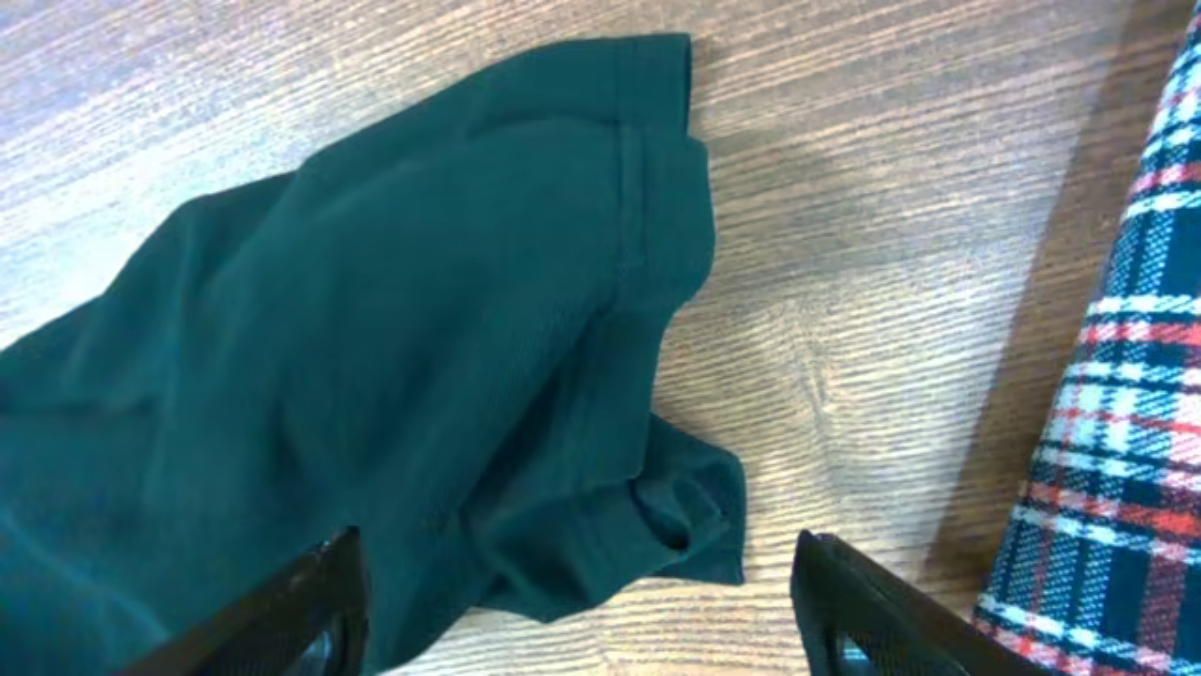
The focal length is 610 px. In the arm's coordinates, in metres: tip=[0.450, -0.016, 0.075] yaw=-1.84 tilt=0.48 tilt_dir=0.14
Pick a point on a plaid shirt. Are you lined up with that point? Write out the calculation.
Plaid shirt: at (1091, 599)
Spot straight below the gripper: (643, 478)
Offset right in the image: about 0.098 m
Offset up in the image: about -0.021 m
Image right, in the arm's axes = (cos(yaw), sin(yaw)) = (cos(-1.84), sin(-1.84)) = (-0.266, -0.964)
Image up, in the arm's axes = (-sin(yaw), cos(yaw)) = (0.964, -0.266)
Move = offset right * image right + offset up * image up = 0.098 * (-0.266, -0.964) + (-0.021) * (0.964, -0.266) = (-0.046, -0.089) m
Target = tip + move = (0.450, -0.016) + (-0.046, -0.089) = (0.404, -0.105) m
Distance to move = sqrt((-0.046)^2 + (-0.089)^2) = 0.100 m
Lined up (within 0.02 m)? 0.100 >= 0.02, so no
